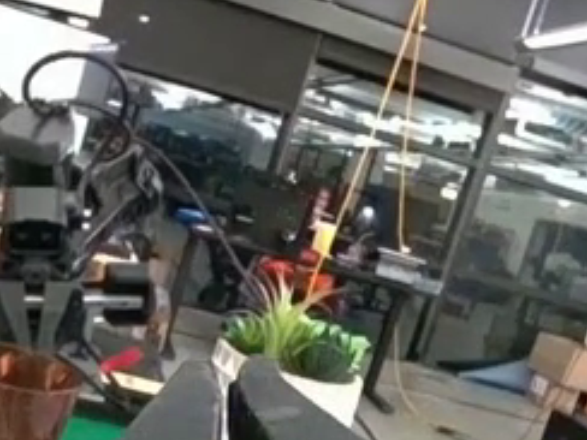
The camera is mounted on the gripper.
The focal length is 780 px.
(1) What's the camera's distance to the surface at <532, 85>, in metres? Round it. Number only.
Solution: 5.4
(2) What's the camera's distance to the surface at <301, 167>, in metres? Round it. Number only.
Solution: 5.0
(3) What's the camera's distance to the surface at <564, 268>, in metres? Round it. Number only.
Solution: 5.6
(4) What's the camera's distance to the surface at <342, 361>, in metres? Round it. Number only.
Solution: 0.7
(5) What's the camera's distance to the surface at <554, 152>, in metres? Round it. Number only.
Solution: 5.5
